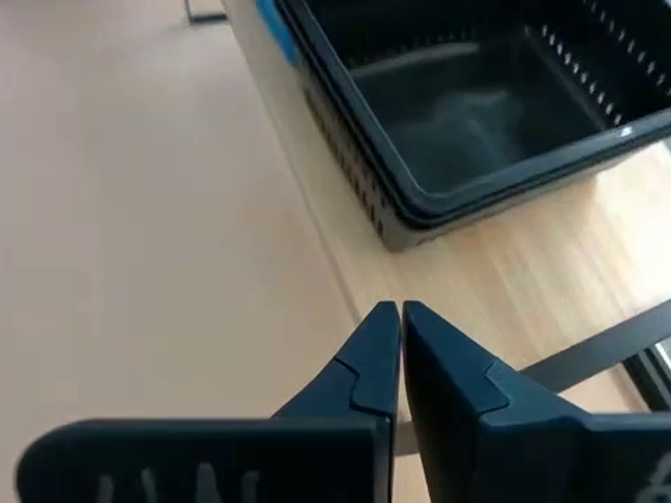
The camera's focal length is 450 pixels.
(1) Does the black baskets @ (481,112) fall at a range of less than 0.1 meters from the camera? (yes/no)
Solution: No.
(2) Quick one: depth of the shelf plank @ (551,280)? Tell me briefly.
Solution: The depth of the shelf plank @ (551,280) is 0.183 meters.
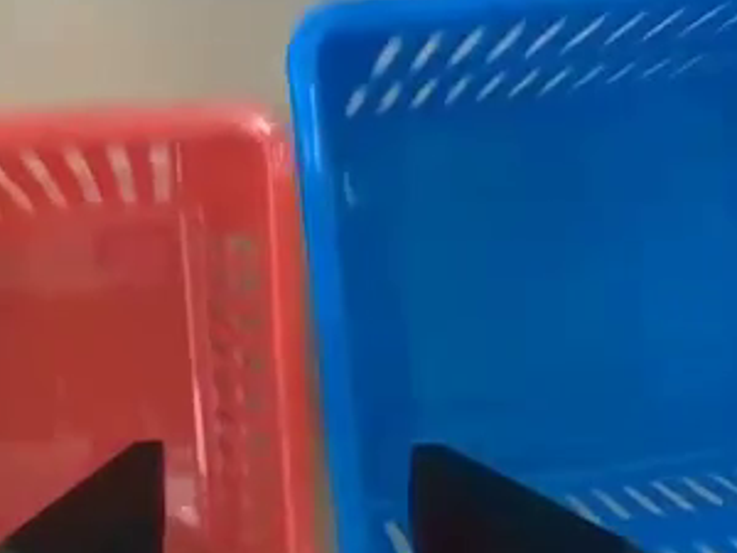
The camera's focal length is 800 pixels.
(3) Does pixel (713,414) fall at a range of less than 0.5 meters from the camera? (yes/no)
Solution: Yes.
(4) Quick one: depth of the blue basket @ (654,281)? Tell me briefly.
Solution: The depth of the blue basket @ (654,281) is 0.204 meters.
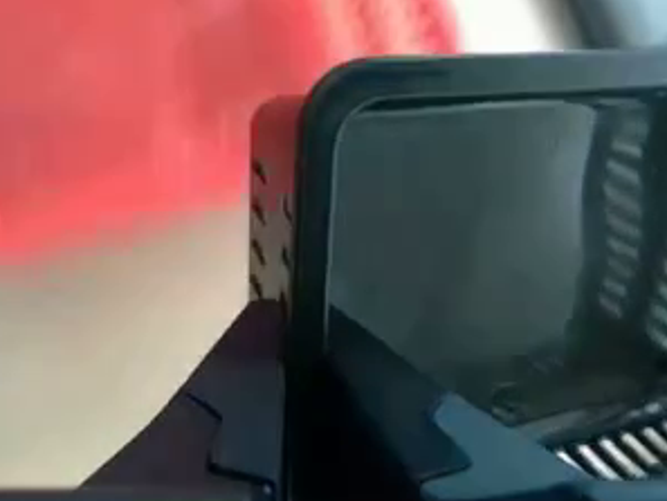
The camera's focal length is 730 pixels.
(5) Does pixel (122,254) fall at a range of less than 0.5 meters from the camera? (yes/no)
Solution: Yes.
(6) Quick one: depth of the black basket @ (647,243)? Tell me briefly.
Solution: The depth of the black basket @ (647,243) is 0.175 meters.
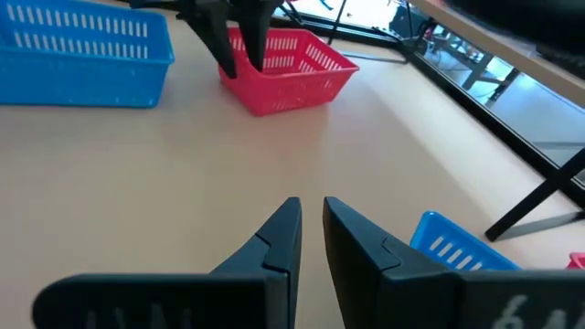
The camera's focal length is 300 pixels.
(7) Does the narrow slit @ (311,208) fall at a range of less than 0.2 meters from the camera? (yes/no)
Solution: No.
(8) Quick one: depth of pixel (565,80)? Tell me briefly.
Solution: The depth of pixel (565,80) is 0.235 meters.
